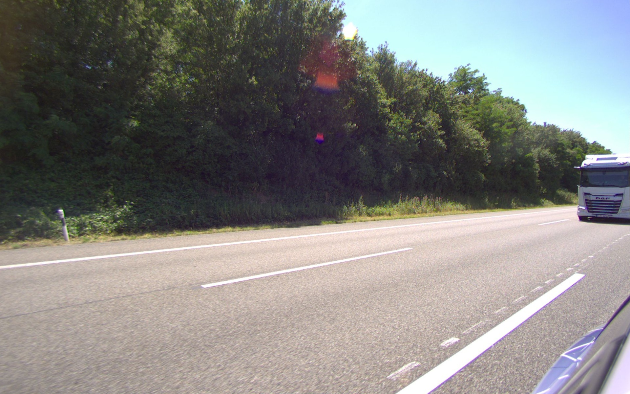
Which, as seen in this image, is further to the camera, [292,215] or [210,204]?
[292,215]

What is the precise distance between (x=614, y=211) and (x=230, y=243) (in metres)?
21.5

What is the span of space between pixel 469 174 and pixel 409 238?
29.4m

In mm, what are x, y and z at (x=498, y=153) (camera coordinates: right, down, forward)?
(23602, -4793, 40926)

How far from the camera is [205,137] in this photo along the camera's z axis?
55.2ft

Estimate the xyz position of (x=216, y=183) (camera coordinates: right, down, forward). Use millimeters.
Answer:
(-5259, -520, 18135)

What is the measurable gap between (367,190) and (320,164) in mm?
5317

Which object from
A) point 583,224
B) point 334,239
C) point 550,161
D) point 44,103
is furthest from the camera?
point 550,161

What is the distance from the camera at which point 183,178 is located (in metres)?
17.0

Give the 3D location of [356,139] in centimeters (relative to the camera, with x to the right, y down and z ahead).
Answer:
(370, -418, 2645)

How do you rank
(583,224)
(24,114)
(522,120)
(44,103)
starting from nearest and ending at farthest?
(24,114) < (44,103) < (583,224) < (522,120)

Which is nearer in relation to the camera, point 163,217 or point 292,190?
point 163,217

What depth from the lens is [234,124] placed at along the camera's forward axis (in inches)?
759

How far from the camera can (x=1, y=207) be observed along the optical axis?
1125 cm

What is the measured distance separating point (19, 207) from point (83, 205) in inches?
78.1

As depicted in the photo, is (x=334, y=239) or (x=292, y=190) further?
(x=292, y=190)

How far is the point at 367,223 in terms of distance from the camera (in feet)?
53.9

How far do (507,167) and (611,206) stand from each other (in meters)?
27.5

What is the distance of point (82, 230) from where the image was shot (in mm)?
11637

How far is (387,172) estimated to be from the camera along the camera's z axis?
26.2m

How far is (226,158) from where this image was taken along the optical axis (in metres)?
18.2

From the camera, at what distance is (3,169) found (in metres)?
12.3

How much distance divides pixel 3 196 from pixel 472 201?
36.0 metres
